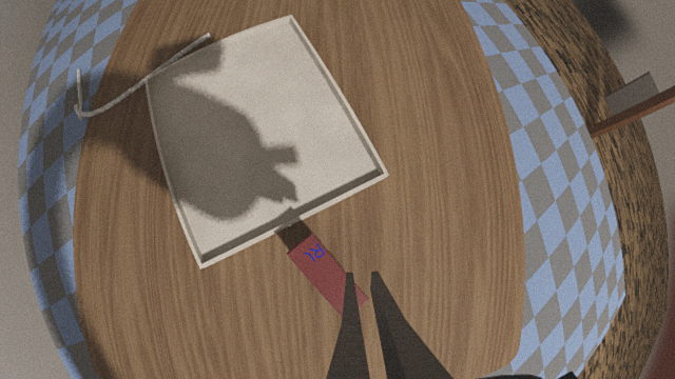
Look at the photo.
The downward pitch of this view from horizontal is 77°.
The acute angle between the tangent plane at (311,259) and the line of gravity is 90°.
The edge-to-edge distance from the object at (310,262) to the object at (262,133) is 11 mm.
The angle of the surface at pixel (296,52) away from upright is 90°.
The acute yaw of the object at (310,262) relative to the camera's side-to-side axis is 50°.
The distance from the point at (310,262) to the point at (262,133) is 104 mm.
